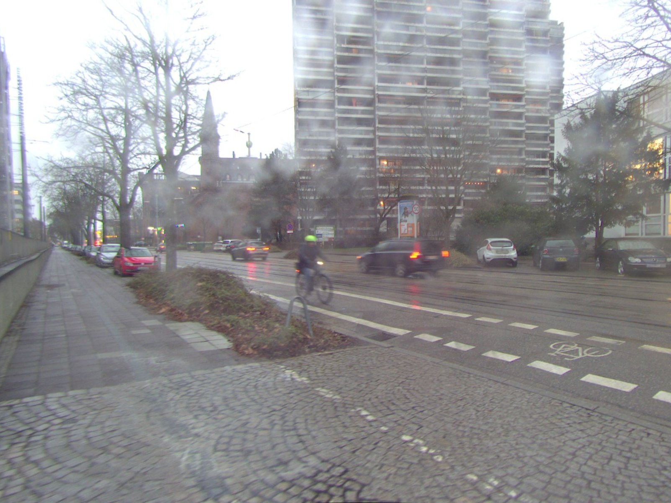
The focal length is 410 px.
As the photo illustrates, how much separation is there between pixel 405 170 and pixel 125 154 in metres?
16.9

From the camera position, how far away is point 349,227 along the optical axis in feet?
195

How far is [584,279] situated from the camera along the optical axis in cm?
1359

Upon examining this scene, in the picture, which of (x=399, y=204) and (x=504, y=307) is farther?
(x=399, y=204)

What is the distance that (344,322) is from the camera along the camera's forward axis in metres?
8.36

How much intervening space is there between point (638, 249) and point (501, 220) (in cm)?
1252

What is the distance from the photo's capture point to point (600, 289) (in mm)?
10582

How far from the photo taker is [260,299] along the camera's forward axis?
10.3 metres

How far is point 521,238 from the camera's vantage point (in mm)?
25668

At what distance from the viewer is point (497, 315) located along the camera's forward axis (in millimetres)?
7981

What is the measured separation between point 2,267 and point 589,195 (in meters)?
25.3

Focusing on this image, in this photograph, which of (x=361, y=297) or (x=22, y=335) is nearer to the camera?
(x=22, y=335)

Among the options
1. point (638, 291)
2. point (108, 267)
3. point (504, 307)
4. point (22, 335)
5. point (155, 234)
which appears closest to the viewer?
point (22, 335)

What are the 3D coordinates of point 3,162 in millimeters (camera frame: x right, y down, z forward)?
(-45357, -11737, 60264)

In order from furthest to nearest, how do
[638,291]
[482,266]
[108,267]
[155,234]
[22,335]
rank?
[108,267] > [482,266] > [155,234] > [638,291] > [22,335]

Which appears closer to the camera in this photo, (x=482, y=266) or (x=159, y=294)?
(x=159, y=294)

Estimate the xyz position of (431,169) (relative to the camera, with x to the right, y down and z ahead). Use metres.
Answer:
(5.60, -4.61, 23.76)

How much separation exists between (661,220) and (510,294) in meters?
24.0

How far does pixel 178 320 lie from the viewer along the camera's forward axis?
8218mm

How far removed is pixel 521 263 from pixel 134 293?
58.4ft

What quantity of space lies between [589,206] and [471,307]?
16.5m

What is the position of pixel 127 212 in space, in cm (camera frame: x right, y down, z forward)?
(-1263, -228, 2618)

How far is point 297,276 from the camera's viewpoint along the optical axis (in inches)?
442
